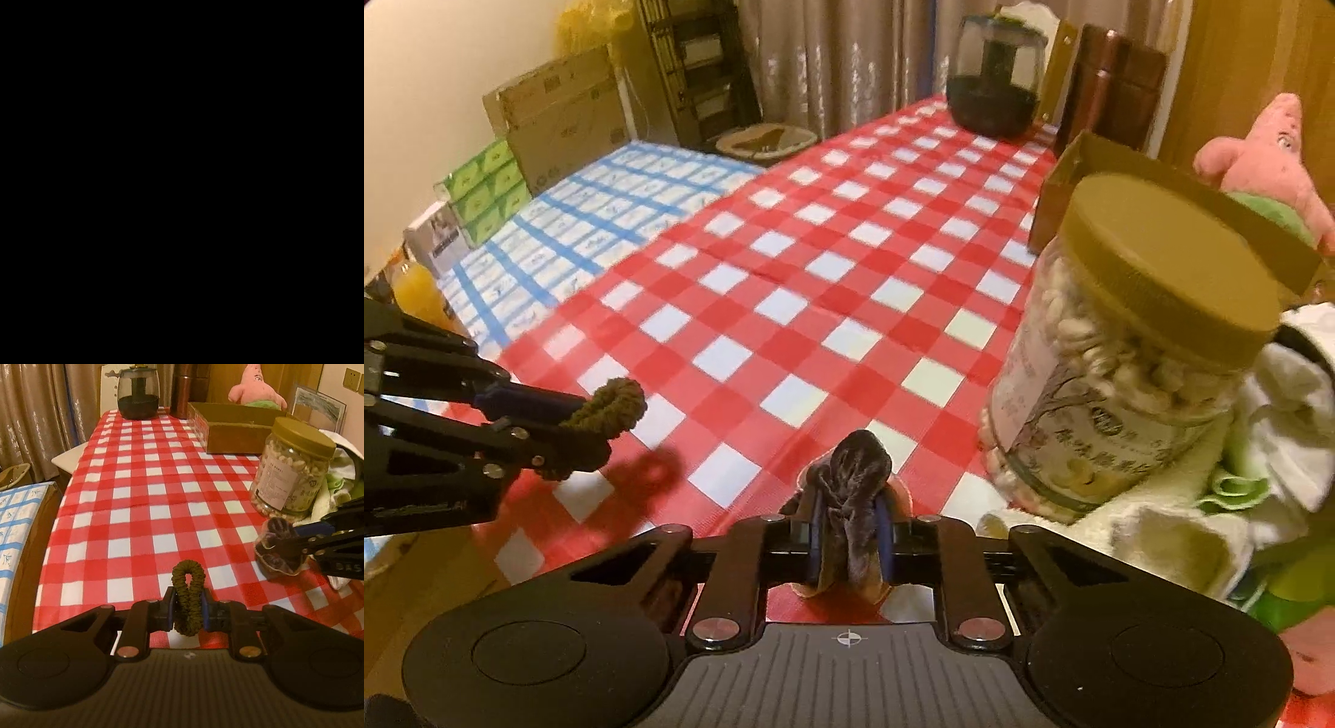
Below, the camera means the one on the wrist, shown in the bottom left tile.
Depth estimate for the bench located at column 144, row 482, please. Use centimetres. 32.1
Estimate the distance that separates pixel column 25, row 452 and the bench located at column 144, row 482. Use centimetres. 173.3
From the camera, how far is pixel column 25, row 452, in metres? 1.270
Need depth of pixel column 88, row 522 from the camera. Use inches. 10.3
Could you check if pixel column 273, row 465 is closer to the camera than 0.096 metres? No.
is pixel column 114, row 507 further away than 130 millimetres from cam Yes.
